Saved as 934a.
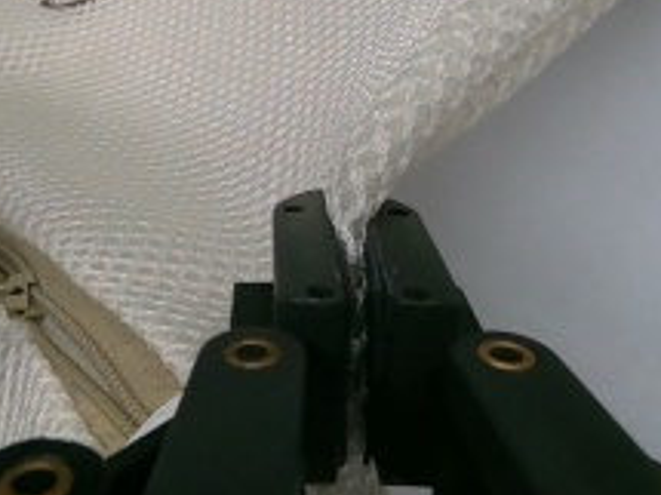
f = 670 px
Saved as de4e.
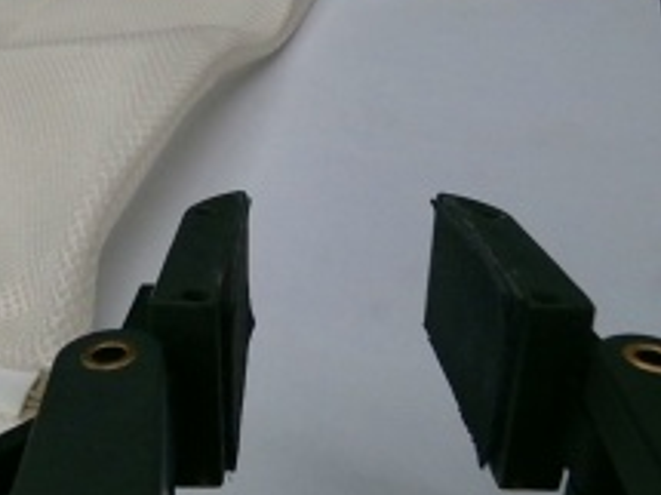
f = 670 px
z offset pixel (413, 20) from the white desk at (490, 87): 5.3cm
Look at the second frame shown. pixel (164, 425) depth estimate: 6.0cm
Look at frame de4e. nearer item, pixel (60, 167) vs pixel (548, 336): pixel (548, 336)
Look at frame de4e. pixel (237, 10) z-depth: 39.0cm
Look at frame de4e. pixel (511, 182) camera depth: 26.8cm
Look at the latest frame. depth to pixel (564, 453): 8.3cm
